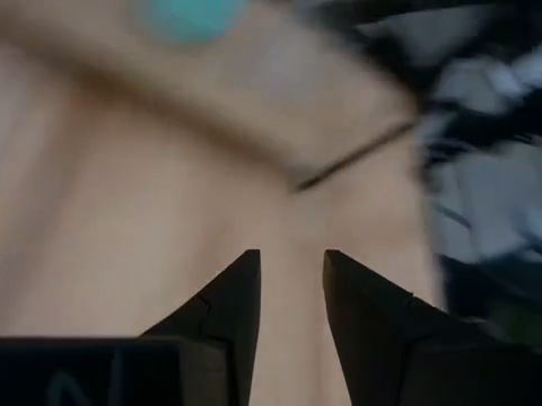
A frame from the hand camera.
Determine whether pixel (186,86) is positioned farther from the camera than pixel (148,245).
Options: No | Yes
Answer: Yes
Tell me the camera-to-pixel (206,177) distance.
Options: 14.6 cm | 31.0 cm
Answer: 31.0 cm
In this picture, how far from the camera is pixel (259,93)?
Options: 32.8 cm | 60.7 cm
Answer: 32.8 cm
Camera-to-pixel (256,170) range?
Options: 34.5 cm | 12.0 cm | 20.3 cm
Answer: 34.5 cm
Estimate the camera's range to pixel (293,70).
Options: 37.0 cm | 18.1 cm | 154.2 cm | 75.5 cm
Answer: 37.0 cm
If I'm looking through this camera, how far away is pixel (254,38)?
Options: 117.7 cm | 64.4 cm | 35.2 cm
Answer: 35.2 cm
